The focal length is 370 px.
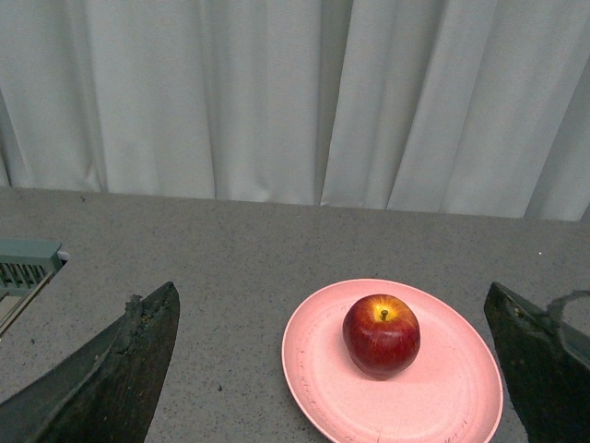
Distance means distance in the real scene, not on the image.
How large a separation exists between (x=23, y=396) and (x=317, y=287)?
46.0 cm

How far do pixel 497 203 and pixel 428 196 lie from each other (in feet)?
0.453

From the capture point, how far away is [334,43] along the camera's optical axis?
1.834 ft

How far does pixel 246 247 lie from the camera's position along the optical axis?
22.75 inches

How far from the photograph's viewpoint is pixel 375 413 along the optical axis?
0.357 metres

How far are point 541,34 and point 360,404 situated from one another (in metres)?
0.575

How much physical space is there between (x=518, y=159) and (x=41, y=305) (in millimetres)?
767

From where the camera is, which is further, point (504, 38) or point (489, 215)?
point (489, 215)

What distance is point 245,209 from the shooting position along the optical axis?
2.209ft

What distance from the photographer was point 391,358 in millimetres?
352

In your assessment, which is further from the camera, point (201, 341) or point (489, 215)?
point (489, 215)

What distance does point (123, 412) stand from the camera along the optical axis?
0.073 m

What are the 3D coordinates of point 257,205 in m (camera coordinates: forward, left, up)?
(0.688, 0.068, 0.041)

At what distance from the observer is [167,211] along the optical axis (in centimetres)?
65.3

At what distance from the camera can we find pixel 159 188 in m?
0.694

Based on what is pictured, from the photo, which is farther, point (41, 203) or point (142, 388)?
point (41, 203)

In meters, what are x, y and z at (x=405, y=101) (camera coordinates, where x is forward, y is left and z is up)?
(0.596, -0.180, 0.205)

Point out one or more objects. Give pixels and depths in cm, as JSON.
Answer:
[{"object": "plate", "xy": [442, 398], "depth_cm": 37.3}, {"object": "apple", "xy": [383, 335], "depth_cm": 35.3}, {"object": "grey-green vented box", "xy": [27, 263], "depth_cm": 54.0}]
